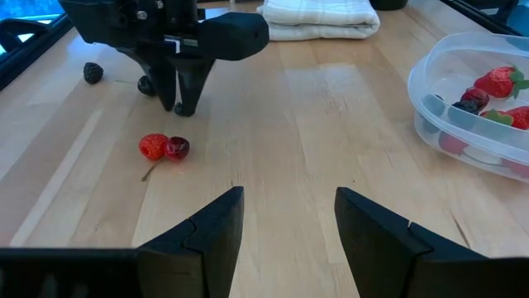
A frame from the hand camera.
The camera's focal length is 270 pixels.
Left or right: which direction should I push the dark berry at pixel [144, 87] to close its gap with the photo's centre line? Right
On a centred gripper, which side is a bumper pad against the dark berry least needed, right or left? Right
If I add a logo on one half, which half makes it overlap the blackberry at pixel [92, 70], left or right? Left
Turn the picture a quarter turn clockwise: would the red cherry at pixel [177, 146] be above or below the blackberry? Below
